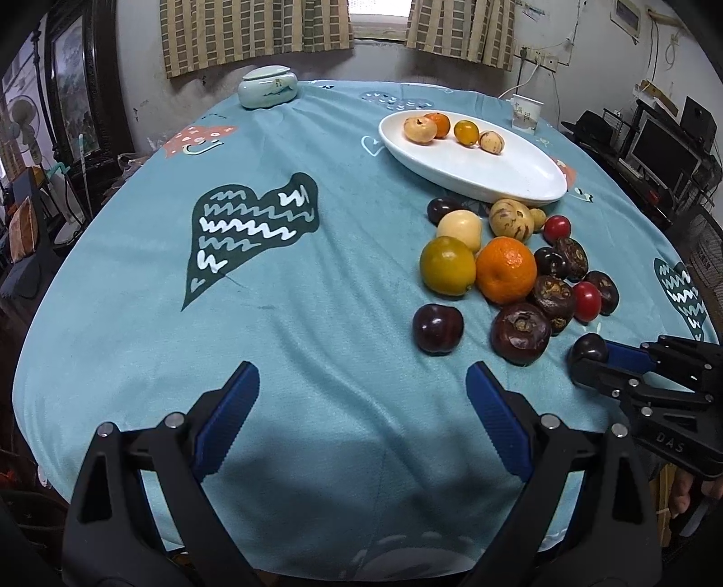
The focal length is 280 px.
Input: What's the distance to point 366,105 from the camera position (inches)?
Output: Approximately 18.0in.
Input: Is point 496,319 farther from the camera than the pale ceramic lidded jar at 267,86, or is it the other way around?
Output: The pale ceramic lidded jar at 267,86.
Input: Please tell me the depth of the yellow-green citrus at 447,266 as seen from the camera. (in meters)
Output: Approximately 0.170m.
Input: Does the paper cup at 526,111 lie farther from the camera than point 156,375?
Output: Yes.
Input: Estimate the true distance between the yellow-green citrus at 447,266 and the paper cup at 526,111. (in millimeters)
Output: Approximately 516mm.
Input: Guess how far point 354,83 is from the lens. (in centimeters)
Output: Approximately 59.2cm.
